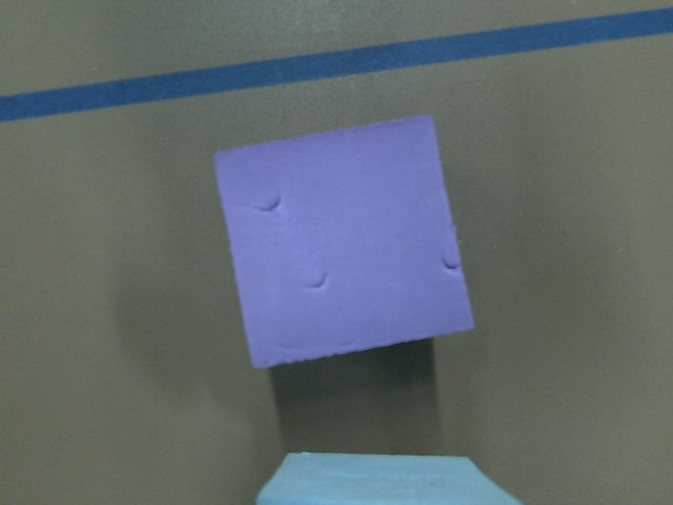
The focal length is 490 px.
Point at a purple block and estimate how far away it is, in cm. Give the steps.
Position in the image: (344, 247)
Endpoints: (233, 261), (452, 221)
Size in pixels = sqrt((452 - 233)^2 + (261 - 221)^2) = 223 px
Actual size: about 6.0 cm
Depth = focal length * actual size / size in pixels = 490 * 6.0 / 223 = 13.2 cm
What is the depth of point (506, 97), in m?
0.192
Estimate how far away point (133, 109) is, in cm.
19.2
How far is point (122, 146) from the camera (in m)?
0.192
